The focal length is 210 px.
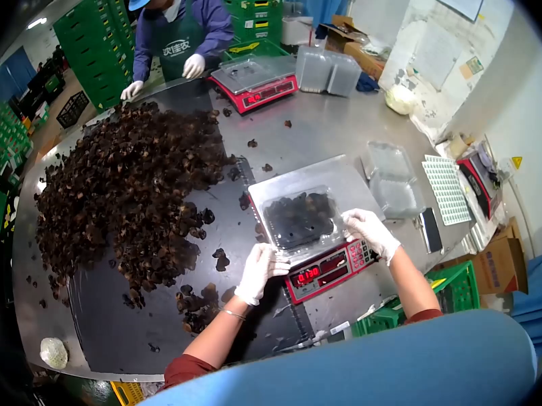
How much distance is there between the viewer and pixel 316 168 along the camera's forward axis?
53.5 centimetres

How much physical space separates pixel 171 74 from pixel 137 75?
0.188 m

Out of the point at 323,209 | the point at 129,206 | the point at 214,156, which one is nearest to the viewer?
the point at 323,209

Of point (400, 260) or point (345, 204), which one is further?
point (345, 204)

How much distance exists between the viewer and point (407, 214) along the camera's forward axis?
533 mm

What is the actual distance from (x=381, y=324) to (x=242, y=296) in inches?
15.34

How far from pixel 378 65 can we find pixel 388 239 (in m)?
1.128

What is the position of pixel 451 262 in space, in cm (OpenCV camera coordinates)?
(117.7, 38.2, 93.1)

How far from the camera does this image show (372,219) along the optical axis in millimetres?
398

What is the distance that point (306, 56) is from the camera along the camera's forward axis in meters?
0.738

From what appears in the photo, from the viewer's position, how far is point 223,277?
19.91 inches

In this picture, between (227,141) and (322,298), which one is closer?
(322,298)

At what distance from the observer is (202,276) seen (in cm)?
50.4

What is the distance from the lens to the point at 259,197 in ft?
1.591

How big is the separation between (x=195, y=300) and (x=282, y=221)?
304mm

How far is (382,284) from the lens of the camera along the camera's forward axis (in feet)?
1.647

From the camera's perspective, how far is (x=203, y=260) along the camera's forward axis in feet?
1.720

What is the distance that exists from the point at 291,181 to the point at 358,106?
2.079ft

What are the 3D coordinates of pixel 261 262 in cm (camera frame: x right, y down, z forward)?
(-1.8, 10.9, 37.2)

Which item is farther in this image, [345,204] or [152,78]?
[152,78]

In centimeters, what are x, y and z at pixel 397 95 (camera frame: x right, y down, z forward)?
(57.2, -49.7, 72.8)

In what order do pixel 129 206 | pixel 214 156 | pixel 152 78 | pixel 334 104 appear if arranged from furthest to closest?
1. pixel 152 78
2. pixel 334 104
3. pixel 214 156
4. pixel 129 206

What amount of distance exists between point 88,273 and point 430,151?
1.449m
